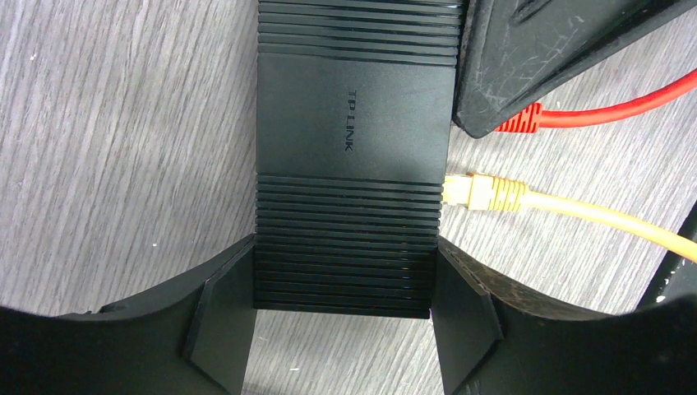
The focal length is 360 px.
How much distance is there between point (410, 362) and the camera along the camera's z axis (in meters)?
0.18

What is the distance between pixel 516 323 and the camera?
65 mm

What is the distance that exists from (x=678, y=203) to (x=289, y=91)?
0.717ft

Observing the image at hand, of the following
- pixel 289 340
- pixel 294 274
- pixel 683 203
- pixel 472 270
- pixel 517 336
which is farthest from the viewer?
pixel 683 203

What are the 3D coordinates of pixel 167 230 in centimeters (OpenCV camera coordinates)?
(-7.4, 1.3, 14.4)

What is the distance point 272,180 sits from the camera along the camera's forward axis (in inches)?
4.70

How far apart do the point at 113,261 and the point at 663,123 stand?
10.54 inches

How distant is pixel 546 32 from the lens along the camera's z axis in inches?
4.02

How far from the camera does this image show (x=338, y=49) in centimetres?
11.2

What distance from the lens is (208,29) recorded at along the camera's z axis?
132 mm

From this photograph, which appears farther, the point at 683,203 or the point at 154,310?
the point at 683,203

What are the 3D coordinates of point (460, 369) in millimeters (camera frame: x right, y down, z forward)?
(30, 46, 96)

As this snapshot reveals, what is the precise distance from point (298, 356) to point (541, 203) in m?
0.13

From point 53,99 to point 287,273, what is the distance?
106mm

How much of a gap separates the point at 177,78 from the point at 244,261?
75mm

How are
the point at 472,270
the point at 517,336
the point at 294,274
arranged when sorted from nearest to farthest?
the point at 517,336 < the point at 472,270 < the point at 294,274

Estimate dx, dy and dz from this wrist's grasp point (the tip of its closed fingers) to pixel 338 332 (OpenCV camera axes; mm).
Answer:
(-2, 46, 20)

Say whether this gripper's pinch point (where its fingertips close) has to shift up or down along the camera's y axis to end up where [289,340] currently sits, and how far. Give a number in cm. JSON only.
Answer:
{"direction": "down", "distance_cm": 4.8}

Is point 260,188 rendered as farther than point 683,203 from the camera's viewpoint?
No

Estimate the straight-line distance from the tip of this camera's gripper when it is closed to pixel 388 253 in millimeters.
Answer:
30

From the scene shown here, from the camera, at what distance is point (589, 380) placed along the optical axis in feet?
0.17

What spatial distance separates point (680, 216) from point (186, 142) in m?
0.26

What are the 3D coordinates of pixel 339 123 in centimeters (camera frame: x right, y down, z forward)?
(-0.3, -2.4, 11.6)

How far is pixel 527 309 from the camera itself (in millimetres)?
69

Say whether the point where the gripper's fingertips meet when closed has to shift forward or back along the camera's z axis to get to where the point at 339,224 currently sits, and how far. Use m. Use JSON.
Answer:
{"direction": "back", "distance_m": 0.027}

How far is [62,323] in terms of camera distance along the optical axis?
1.69 inches

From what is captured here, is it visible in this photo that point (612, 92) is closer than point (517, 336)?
No
